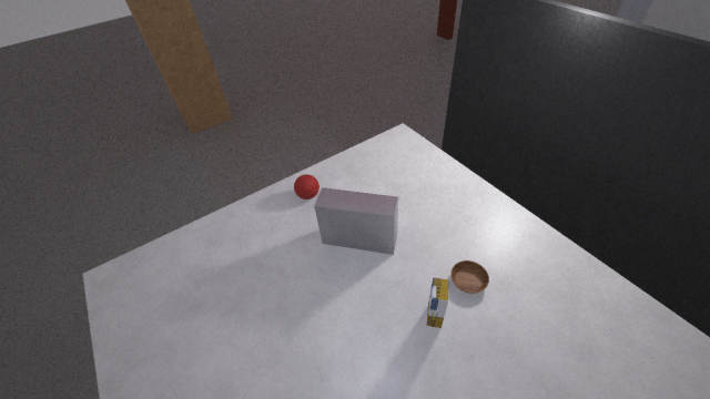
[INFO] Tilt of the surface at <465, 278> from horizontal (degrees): 0
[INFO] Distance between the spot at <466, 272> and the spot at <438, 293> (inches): 5.8
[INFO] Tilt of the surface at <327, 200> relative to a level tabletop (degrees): 0
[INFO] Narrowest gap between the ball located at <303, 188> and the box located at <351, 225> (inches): 3.0
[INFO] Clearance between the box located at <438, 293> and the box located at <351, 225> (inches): 4.7
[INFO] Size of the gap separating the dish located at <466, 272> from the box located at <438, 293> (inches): 1.7
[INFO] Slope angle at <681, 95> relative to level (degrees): 90
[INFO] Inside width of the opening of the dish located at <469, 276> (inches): 2.5
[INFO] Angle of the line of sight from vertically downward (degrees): 44
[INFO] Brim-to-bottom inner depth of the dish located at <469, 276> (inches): 0.5
